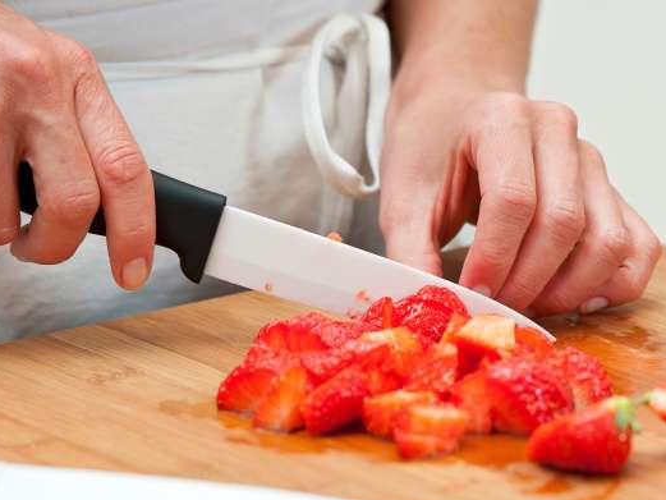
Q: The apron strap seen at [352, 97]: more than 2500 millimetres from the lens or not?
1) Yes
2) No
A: 2
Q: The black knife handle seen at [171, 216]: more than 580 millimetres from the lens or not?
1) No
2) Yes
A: 2
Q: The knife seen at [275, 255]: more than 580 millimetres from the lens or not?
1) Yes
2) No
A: 1
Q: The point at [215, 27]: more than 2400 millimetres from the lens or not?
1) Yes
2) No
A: 2
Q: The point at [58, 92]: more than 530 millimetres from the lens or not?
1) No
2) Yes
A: 2
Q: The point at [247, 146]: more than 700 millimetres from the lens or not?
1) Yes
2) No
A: 1
